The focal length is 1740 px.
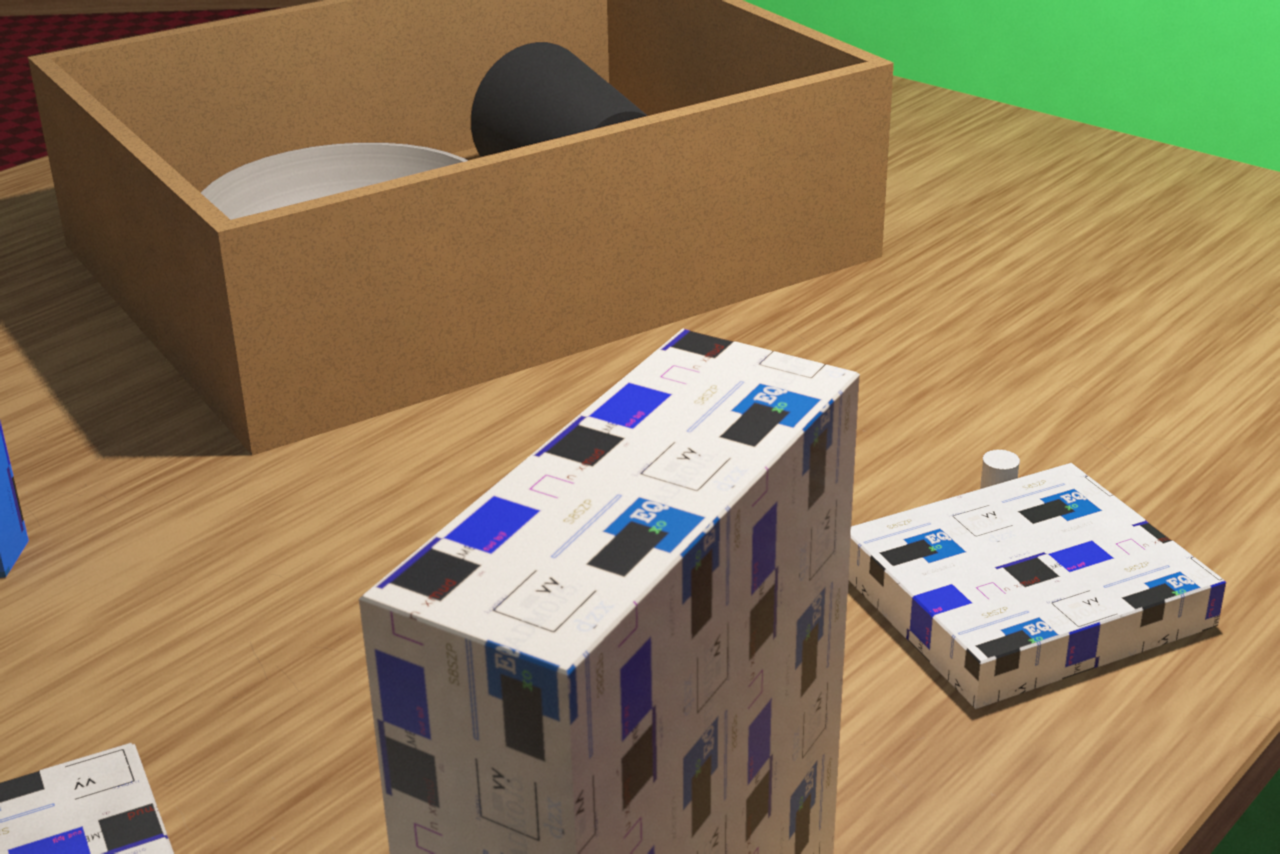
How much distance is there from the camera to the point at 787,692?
529 millimetres

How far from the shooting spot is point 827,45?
3.317 feet

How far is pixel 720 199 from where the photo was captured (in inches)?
37.54

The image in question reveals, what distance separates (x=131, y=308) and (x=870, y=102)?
0.432 meters

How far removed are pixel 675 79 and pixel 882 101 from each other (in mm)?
210

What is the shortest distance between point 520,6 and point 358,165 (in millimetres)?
190

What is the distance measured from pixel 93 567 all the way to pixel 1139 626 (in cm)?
45.2

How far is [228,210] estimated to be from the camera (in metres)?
1.012

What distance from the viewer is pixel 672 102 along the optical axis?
117.1cm

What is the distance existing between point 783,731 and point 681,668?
0.307 feet

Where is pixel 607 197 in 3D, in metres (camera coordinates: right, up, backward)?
(-0.017, 0.120, -0.911)

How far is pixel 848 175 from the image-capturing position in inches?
39.32

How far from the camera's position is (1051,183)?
1134 mm

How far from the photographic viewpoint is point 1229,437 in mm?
858

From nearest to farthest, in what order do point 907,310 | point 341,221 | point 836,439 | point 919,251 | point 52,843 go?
1. point 836,439
2. point 52,843
3. point 341,221
4. point 907,310
5. point 919,251

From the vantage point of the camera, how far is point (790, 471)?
19.13 inches

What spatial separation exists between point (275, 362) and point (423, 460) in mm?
85

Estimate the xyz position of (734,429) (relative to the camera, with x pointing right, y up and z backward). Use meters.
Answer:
(0.026, -0.001, -0.488)

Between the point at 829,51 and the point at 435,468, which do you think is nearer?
the point at 435,468

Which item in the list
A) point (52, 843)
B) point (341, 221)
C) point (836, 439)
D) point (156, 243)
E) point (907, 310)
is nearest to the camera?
point (836, 439)

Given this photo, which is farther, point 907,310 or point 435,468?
point 907,310

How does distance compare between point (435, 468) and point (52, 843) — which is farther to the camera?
point (435, 468)

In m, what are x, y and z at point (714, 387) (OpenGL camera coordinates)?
(0.022, 0.012, -0.508)
